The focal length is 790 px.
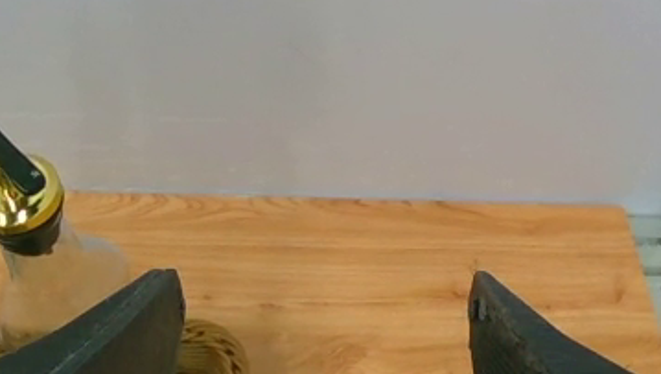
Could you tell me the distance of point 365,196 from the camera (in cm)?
64.8

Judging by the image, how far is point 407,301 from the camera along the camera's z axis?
0.593 m

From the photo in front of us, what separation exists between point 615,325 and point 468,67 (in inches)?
8.90

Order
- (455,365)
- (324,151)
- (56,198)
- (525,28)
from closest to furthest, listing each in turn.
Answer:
(56,198), (525,28), (455,365), (324,151)

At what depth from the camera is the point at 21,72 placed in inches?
21.30

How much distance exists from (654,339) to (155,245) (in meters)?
0.383

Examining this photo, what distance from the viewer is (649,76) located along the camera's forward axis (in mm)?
550

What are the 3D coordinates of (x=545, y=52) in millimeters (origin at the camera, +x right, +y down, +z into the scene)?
(146, -91, 533)

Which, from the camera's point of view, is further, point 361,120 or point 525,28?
point 361,120

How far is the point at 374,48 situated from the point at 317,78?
0.154 feet

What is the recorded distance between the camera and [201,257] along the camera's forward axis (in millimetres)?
606

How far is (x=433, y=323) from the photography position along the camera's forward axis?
22.91 inches

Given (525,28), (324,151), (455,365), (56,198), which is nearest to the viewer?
(56,198)

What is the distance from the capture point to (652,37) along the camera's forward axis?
522mm

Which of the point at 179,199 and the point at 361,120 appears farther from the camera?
the point at 179,199

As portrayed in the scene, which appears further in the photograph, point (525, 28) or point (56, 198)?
point (525, 28)

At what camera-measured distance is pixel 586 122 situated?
0.584 meters

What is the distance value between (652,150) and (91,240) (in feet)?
1.452

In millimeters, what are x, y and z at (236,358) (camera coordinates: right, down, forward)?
(-58, 106, 490)

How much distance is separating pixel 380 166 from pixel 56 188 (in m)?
0.349

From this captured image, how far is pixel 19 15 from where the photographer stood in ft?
1.648

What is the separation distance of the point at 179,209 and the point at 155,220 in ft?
0.068

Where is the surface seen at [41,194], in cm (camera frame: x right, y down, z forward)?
(-10.8, 0.3, 29.8)
